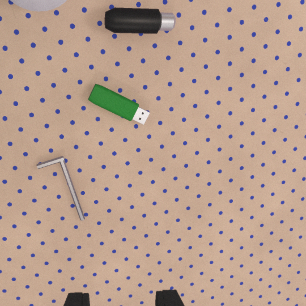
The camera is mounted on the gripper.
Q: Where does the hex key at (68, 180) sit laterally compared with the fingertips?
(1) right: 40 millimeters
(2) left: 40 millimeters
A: (2) left: 40 millimeters
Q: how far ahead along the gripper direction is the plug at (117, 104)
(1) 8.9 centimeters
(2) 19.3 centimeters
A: (2) 19.3 centimeters
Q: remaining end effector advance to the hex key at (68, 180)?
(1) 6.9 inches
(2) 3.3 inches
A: (1) 6.9 inches
